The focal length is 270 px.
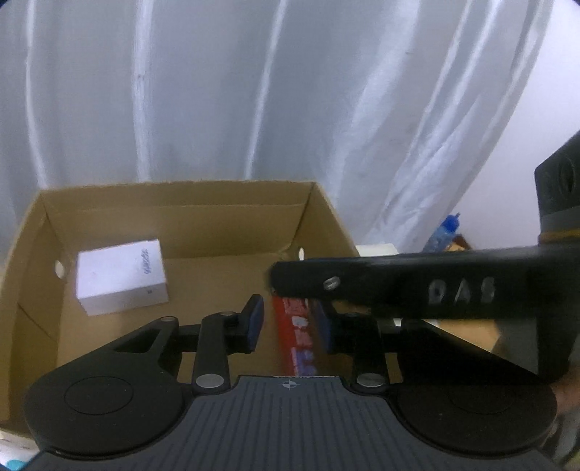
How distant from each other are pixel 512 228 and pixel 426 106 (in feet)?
2.639

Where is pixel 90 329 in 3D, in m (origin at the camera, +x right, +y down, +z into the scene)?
(-0.208, 0.095, 0.211)

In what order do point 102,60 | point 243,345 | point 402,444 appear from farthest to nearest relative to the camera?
point 102,60, point 243,345, point 402,444

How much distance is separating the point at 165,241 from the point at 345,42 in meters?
0.356

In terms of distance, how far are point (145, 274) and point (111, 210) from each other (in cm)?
7.7

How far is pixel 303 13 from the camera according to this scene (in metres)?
0.263

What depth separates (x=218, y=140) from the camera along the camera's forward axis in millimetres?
344

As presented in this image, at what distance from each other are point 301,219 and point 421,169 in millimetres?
432

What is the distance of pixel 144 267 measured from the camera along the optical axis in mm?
242

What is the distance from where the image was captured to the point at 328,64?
0.320 metres

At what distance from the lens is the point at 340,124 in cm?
37.5

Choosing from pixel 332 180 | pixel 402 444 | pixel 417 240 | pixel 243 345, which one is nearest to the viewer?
pixel 402 444

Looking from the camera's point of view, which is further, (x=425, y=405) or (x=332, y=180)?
(x=332, y=180)

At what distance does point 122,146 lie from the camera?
0.906ft

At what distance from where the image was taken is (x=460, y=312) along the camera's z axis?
6.3 centimetres

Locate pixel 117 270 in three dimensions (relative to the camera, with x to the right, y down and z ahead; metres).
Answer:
(-0.174, 0.032, 0.230)

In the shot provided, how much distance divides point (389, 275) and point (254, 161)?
360mm

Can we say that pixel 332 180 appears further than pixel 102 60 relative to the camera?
Yes

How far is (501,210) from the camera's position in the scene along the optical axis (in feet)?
2.847

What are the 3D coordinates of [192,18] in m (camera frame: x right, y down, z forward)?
(-0.112, -0.252, 0.216)

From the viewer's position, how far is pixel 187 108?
0.291 meters

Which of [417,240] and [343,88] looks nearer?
[343,88]

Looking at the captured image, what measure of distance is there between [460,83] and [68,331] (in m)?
0.767
